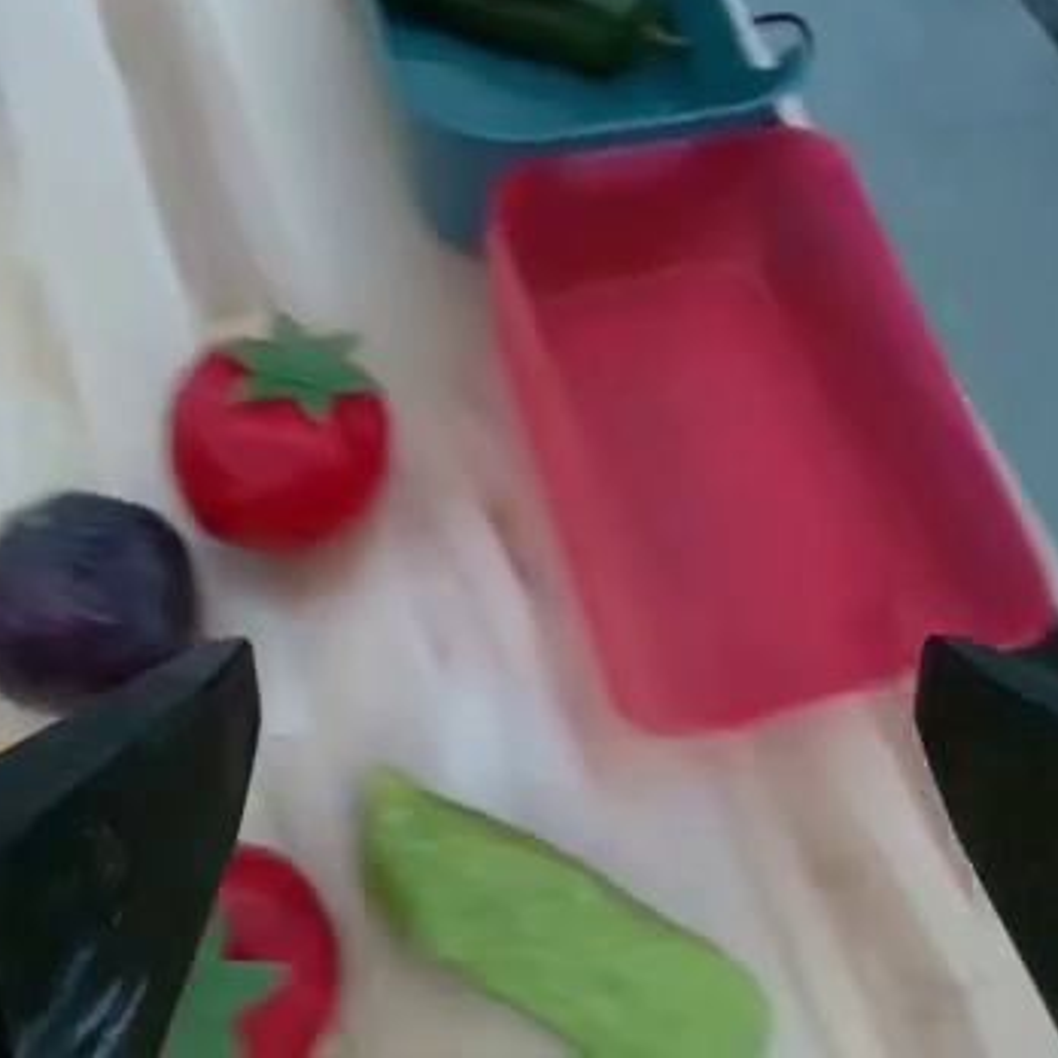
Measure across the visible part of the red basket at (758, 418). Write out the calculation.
Physical size ~ 19.1 cm
Edge pixels: (673, 144), (841, 690)
Size in the image = sqrt((841 - 673)**2 + (690 - 144)**2) = 571 px
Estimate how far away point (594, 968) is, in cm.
25.3
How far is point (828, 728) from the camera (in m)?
0.329
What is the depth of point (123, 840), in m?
0.076
